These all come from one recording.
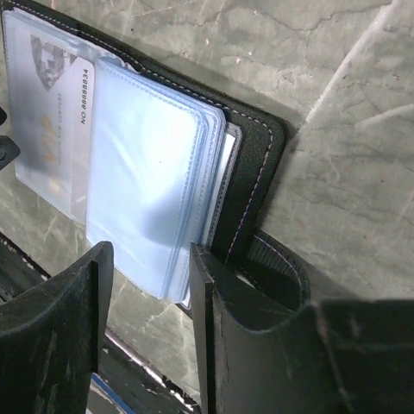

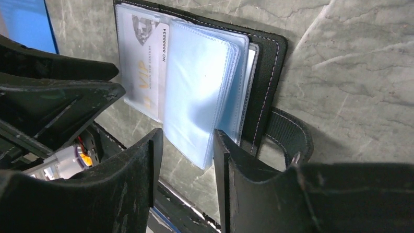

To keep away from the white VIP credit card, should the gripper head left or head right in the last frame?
right

